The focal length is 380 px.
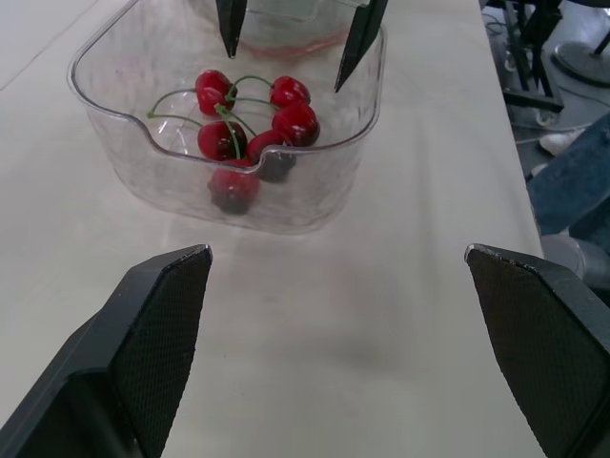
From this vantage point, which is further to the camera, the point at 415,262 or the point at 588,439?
the point at 415,262

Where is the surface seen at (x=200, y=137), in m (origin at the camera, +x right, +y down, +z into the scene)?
(-0.068, -0.059, 0.236)

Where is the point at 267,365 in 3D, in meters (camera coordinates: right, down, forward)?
(-0.020, 0.065, 0.183)

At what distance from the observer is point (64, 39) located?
33.0cm

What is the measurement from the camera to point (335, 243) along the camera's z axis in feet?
0.77

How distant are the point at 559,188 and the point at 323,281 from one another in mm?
883

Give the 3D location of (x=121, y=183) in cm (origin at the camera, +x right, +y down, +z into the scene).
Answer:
(-12.2, -3.1, 24.4)

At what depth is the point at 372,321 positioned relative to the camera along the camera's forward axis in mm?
205

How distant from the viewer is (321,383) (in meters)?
0.18

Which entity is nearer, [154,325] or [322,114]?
[154,325]

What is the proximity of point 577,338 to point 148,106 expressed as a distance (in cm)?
28.2

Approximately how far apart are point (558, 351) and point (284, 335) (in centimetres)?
14.5

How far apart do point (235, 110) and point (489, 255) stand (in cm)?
23.6

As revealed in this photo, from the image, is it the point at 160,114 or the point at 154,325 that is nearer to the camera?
the point at 154,325

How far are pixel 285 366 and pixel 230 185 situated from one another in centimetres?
10.0

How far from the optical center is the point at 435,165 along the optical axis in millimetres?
283

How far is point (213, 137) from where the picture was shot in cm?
23.2

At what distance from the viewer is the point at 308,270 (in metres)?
0.22

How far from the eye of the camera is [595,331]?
0.06 m

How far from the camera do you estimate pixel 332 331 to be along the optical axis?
0.652ft

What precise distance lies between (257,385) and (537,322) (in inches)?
5.33
